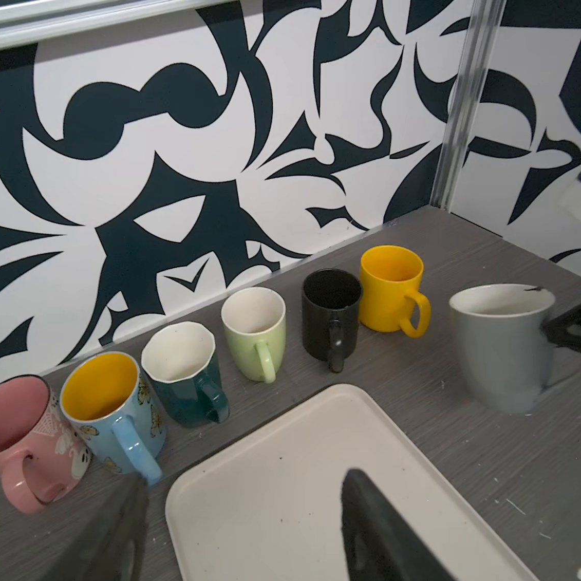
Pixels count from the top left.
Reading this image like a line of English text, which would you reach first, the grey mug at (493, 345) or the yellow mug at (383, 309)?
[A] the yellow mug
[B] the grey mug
[A]
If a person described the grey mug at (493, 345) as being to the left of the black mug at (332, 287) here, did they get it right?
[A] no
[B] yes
[A]
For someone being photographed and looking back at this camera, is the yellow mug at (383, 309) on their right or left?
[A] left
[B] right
[A]
